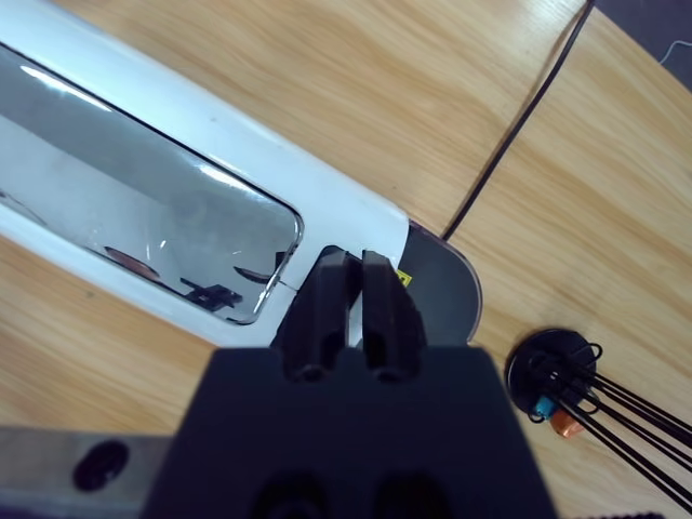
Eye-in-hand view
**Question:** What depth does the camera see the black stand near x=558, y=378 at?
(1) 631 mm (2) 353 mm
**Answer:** (2) 353 mm

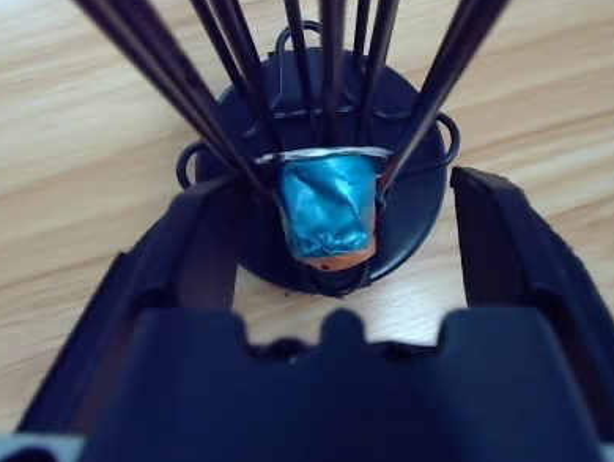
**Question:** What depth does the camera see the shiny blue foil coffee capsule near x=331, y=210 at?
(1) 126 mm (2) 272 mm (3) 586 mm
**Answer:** (1) 126 mm

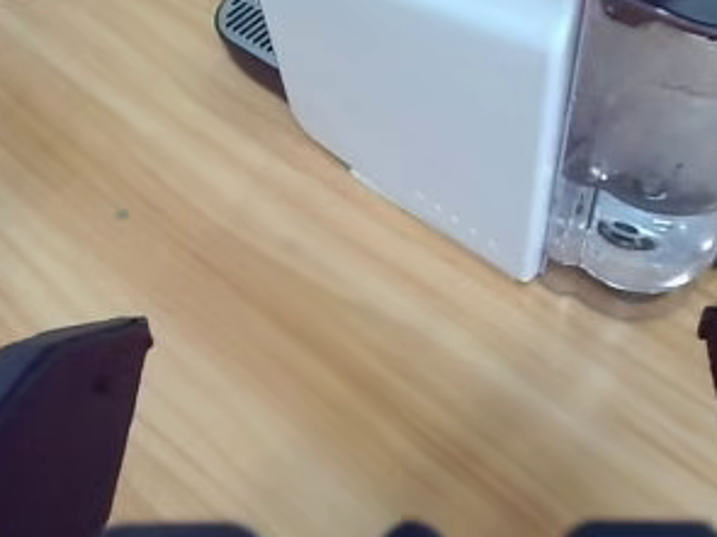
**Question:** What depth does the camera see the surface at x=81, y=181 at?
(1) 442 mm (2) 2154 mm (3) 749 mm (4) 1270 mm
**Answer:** (1) 442 mm

